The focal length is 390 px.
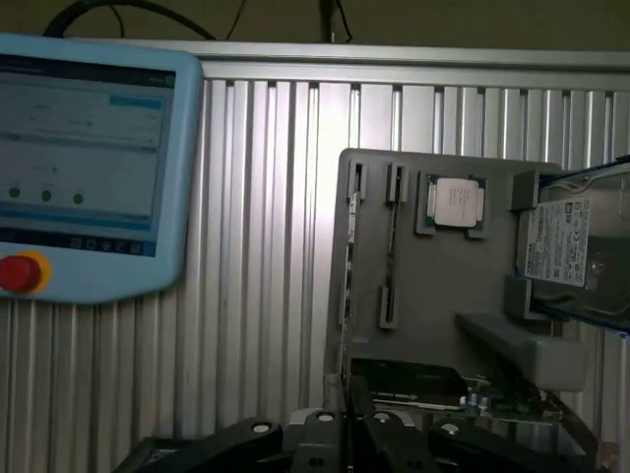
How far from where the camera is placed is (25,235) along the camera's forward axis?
0.335 meters

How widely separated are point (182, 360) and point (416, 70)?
35.6 centimetres

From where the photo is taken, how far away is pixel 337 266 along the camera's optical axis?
14.28 inches

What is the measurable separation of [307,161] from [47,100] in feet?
0.781

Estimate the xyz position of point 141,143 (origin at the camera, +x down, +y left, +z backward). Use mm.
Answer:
(-86, 152, -338)

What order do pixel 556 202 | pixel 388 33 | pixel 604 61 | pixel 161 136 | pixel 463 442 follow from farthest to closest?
pixel 388 33
pixel 604 61
pixel 161 136
pixel 556 202
pixel 463 442

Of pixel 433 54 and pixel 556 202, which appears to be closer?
pixel 556 202

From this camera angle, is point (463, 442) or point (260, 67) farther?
point (260, 67)

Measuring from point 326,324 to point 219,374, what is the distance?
0.373 ft

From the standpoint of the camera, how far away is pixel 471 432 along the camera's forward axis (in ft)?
0.321

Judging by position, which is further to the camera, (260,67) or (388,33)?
(388,33)

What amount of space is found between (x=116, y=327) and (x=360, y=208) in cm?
26.0

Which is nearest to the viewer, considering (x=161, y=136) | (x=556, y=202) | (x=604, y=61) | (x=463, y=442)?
(x=463, y=442)

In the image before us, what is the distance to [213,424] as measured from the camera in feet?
1.204

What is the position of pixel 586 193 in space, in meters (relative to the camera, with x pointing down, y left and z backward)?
(-0.033, -0.187, -0.263)

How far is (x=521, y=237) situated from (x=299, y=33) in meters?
1.092

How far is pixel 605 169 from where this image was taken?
0.817 feet

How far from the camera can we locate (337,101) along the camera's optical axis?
1.206 ft

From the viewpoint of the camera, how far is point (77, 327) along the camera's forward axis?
1.221ft

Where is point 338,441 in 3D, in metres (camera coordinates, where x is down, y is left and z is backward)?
(0.050, -0.006, -0.095)

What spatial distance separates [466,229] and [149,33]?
4.137ft

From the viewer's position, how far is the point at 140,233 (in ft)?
1.098

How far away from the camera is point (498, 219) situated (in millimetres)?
357
